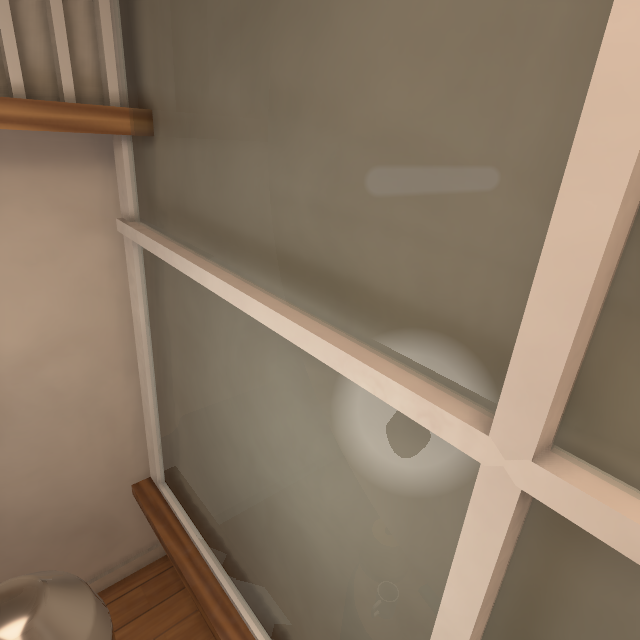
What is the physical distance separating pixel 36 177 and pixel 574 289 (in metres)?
1.44

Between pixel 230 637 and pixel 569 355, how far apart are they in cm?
135.6

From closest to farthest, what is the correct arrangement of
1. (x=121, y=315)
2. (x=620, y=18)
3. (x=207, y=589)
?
(x=620, y=18) < (x=207, y=589) < (x=121, y=315)

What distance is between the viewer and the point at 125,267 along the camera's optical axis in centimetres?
153.3

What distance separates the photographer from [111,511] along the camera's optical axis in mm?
1860

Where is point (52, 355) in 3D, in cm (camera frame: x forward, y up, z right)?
(147.7, -12.1, -91.4)

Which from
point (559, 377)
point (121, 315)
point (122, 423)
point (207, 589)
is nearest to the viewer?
point (559, 377)

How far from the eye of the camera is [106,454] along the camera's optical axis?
1747 millimetres

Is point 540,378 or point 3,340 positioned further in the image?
point 3,340

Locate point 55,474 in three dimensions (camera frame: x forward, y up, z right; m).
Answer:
(1.636, -0.584, -1.000)

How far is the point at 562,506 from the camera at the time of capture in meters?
0.45

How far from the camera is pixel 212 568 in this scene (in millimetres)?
1455

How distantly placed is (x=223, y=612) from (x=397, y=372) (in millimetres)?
1187

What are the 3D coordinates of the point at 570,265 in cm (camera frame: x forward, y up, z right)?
(39.1, 4.9, 22.7)

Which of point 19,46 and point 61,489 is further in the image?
point 61,489

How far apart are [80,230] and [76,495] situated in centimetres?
106.0

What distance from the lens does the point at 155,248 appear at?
1164 mm

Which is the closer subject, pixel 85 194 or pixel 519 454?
pixel 519 454

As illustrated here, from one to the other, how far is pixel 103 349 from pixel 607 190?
5.310 feet

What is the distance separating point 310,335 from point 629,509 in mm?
461

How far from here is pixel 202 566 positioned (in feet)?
4.86

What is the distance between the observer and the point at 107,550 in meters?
1.92

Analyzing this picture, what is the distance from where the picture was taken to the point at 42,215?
51.79 inches
